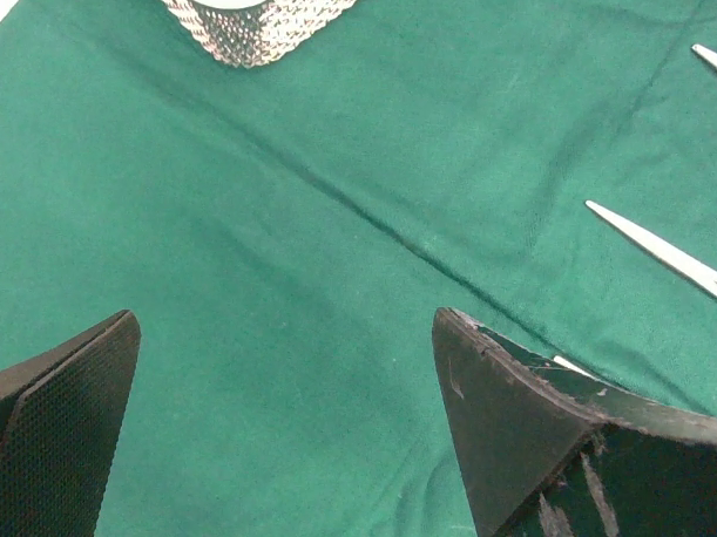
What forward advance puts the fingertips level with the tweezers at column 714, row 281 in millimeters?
58 mm along the approach axis.
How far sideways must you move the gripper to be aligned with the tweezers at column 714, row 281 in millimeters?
It comes to 196 mm right.
